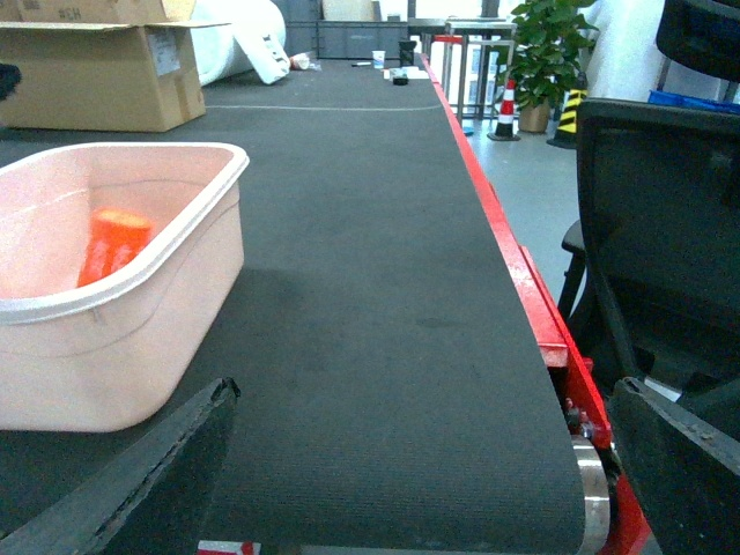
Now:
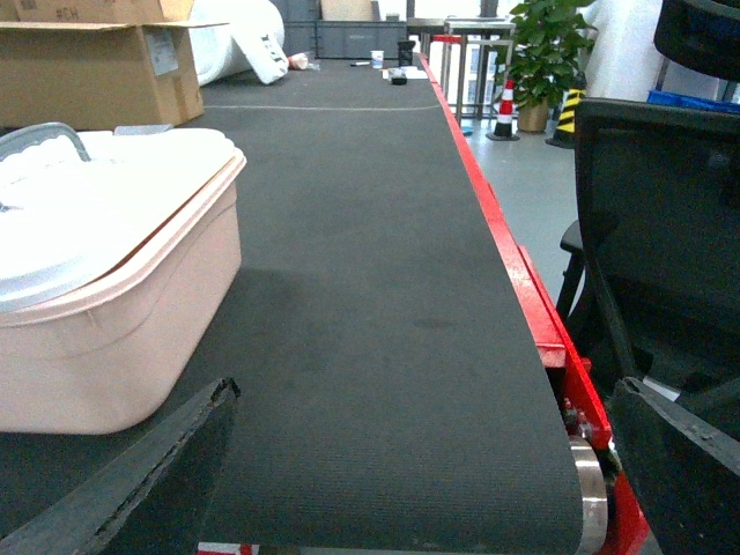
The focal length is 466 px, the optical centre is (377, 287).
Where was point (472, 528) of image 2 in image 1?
[474, 528]
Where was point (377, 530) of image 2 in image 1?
[380, 529]
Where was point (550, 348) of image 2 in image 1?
[553, 348]
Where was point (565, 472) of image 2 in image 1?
[568, 471]
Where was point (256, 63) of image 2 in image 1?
[257, 63]
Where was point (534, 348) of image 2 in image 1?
[536, 348]
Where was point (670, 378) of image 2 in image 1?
[671, 378]
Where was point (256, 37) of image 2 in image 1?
[257, 37]
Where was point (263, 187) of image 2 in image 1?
[264, 187]
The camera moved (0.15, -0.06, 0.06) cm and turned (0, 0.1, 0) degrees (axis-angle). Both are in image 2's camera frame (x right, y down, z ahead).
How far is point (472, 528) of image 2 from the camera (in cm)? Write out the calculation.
In image 1: (474, 528)
Lens distortion: small
Corrected for the turn = (474, 528) rotated by (0, -0.1, 0) degrees = (473, 528)
Shift in x = 473 - 472 = 1 px, too small to triangulate
Depth by eye ≈ 33.2 cm
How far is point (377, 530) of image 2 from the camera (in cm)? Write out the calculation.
In image 1: (380, 529)
Lens distortion: small
Corrected for the turn = (380, 529) rotated by (0, -0.1, 0) degrees = (379, 529)
Shift in x = 379 - 377 = 2 px, too small to triangulate
Depth by eye ≈ 32.8 cm
